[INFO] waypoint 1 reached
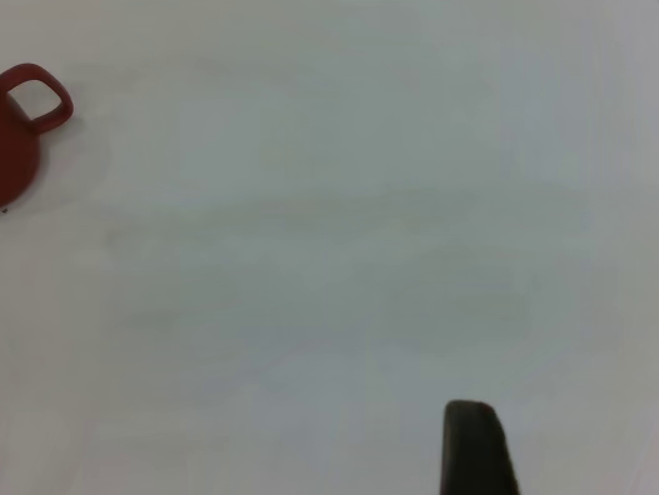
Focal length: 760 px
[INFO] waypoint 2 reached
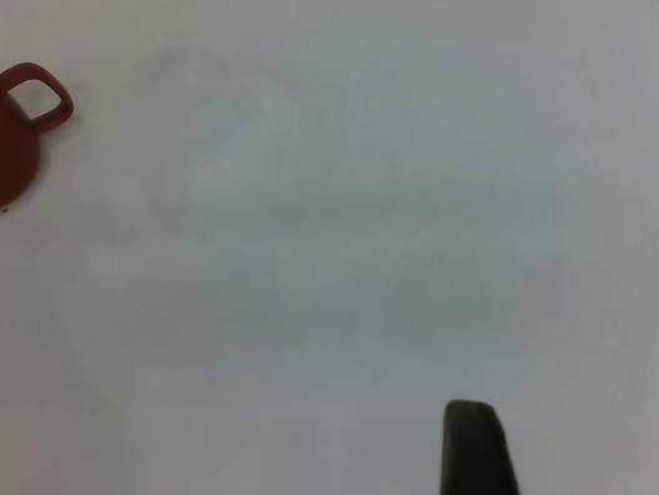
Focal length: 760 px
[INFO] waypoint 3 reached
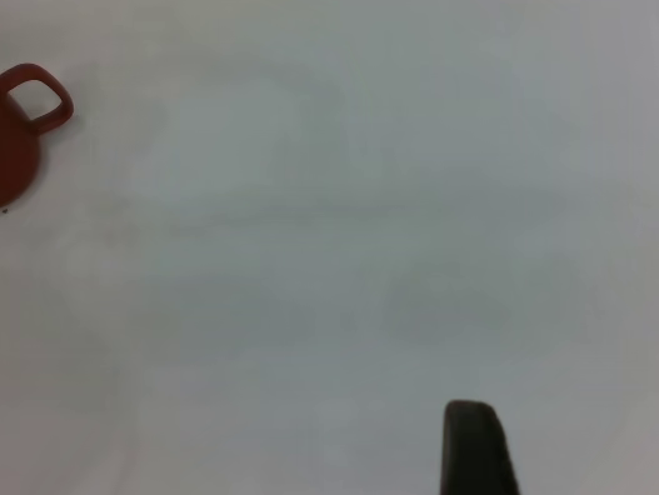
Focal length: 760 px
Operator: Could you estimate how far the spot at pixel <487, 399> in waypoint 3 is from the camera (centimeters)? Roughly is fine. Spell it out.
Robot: Forty-nine centimetres.
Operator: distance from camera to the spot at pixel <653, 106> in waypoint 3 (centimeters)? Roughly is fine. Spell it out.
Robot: Sixty centimetres.
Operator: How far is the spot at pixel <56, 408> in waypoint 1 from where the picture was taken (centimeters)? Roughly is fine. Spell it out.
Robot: Fifty centimetres.
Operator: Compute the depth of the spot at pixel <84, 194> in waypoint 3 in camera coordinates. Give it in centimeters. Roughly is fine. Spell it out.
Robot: Fifty-eight centimetres.
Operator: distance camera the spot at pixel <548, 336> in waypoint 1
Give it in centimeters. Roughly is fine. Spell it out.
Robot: Fifty-one centimetres.
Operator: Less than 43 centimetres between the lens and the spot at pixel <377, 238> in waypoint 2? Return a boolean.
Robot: False
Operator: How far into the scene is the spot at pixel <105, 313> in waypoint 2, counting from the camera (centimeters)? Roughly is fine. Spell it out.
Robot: Fifty-three centimetres.
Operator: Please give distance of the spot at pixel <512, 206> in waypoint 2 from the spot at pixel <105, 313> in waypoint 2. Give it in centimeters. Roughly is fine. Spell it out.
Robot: Thirty centimetres.
